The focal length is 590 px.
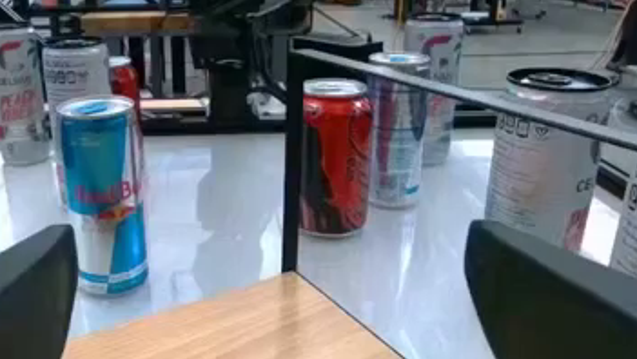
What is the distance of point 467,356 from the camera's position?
0.371 metres

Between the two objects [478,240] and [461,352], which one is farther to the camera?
[461,352]

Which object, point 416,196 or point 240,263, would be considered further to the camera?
point 416,196

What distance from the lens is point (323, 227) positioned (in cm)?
49.2

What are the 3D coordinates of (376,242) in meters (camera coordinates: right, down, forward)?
(0.045, 0.051, 0.499)

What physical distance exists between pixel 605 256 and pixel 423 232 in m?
0.133

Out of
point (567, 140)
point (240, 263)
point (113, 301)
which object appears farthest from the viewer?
point (240, 263)

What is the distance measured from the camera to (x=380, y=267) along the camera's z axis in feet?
1.514

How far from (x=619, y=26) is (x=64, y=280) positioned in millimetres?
3505

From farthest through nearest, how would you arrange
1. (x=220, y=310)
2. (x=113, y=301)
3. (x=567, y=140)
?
(x=113, y=301) → (x=567, y=140) → (x=220, y=310)

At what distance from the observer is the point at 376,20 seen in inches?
136.68

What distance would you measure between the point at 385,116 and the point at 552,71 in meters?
0.187

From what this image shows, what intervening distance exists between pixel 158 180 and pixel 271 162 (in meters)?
0.130

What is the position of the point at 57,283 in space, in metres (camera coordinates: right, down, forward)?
(-0.041, 0.017, 0.088)

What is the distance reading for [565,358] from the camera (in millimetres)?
91

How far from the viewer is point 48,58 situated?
0.473 meters

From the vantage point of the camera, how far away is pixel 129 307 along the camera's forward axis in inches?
15.38

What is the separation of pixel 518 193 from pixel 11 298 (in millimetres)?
344

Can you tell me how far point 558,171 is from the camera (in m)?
0.362

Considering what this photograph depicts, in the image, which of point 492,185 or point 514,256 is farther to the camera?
point 492,185

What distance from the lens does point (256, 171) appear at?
0.629 m

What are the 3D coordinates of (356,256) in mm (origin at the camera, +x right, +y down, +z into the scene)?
(28, 60, 474)
